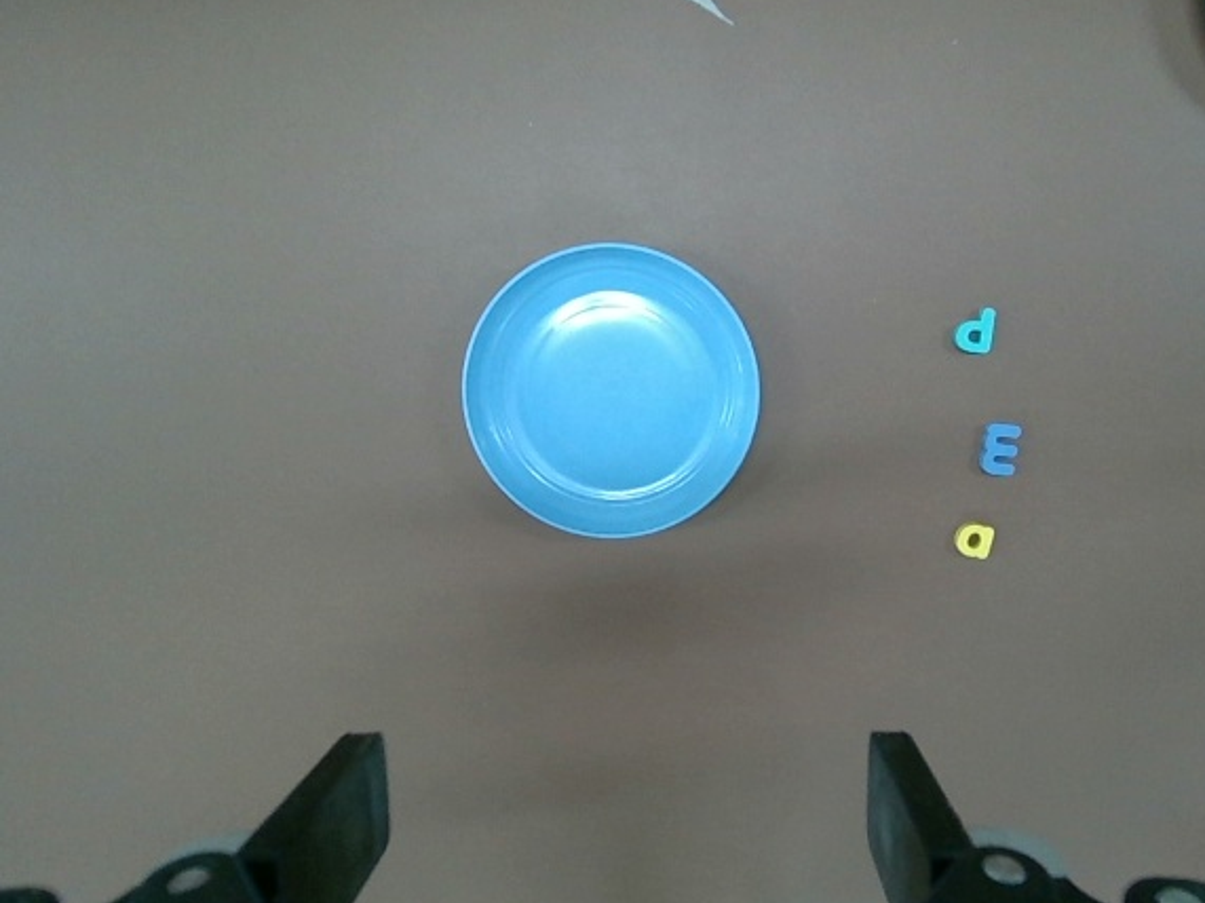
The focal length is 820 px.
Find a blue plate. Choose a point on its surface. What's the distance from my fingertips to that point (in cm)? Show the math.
Where the fingertips would meet: pixel (630, 751), depth: about 16.4 cm
Blue plate: pixel (613, 374), depth: about 56.3 cm
Ahead = object depth - fingertip depth = 56.3 - 16.4 = 39.9 cm
Right of the fingertips: about -3.7 cm
Down from the fingertips: about -10.9 cm
Straight-line distance = sqrt(ahead^2 + right^2 + down^2) = sqrt(39.9^2 + (-3.7)^2 + (-10.9)^2) = 41.5 cm
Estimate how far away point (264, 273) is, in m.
0.550
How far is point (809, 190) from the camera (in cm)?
55.1
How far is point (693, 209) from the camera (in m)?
0.551
